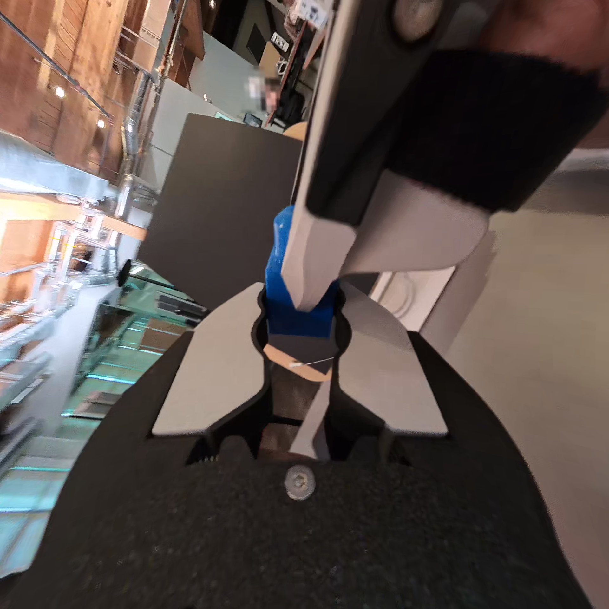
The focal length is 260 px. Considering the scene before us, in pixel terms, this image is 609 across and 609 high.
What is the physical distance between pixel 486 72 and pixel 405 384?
6.9 cm

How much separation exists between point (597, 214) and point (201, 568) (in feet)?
1.403

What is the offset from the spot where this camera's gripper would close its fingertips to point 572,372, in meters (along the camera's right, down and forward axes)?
(0.266, 0.077, 0.109)

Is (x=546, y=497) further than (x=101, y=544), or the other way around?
(x=546, y=497)

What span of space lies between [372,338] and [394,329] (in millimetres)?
10

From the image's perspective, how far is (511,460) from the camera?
0.056m

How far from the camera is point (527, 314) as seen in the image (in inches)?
11.88

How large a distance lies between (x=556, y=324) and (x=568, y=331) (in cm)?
1.3

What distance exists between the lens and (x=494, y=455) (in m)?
0.057

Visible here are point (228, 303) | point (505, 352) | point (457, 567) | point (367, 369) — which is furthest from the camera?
point (505, 352)

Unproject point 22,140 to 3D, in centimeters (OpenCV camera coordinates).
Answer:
(-237.4, -137.9, 215.0)

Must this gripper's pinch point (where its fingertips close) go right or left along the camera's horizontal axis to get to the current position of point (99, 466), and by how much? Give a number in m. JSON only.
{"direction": "left", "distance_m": 0.043}

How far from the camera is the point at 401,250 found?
3.15 inches

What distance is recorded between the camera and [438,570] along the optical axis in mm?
39

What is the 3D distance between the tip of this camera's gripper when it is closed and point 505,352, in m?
0.303

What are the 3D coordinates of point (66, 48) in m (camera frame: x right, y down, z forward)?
(-3.109, -3.337, 3.333)

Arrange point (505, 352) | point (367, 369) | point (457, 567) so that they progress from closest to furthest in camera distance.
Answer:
point (457, 567) → point (367, 369) → point (505, 352)

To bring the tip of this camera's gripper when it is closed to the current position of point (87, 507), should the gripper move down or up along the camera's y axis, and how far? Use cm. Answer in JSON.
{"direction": "down", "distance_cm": 4.9}

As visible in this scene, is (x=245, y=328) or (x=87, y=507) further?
(x=245, y=328)

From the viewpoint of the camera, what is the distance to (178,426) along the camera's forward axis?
0.205ft

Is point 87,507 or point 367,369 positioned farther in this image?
point 367,369

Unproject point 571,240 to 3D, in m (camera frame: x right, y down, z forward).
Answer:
(0.300, -0.071, 0.287)

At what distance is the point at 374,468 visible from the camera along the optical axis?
5.1 cm

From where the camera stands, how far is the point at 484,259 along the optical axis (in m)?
0.369

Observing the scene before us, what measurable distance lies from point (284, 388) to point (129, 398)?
2441 millimetres

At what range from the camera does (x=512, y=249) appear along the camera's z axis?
339 millimetres

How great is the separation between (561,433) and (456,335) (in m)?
0.149
